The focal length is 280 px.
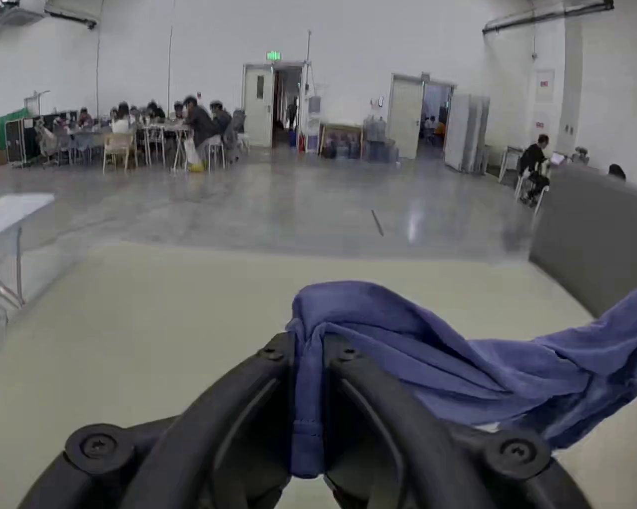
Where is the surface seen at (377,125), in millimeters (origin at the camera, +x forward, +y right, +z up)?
(5909, 1369, 2909)

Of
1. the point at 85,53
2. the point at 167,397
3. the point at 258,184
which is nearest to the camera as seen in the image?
the point at 167,397

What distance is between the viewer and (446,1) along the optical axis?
4.686 meters

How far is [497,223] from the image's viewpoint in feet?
10.438

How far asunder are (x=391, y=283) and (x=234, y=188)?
10.160 feet

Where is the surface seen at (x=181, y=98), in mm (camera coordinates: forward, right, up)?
(5763, -3442, 3792)

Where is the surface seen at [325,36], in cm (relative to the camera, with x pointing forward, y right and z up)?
(525.2, 19.7, 503.5)

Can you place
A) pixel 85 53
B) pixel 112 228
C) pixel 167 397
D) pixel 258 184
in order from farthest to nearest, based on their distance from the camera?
pixel 85 53 → pixel 258 184 → pixel 112 228 → pixel 167 397

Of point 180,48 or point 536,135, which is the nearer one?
point 180,48

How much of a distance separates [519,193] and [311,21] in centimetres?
588.3

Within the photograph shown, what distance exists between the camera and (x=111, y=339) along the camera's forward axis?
597 mm

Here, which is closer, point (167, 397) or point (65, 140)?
point (167, 397)

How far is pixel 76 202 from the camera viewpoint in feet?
8.880

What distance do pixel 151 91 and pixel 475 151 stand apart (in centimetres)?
820.9

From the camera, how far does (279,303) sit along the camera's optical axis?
0.830 m

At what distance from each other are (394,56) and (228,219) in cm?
591.0

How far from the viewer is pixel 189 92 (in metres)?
5.707

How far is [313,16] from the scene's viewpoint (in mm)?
4992

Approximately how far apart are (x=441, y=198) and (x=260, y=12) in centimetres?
585.2

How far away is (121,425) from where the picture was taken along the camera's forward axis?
412mm

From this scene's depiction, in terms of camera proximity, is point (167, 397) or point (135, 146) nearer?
point (167, 397)

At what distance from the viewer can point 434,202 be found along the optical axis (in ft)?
12.366

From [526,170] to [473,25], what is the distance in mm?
4623
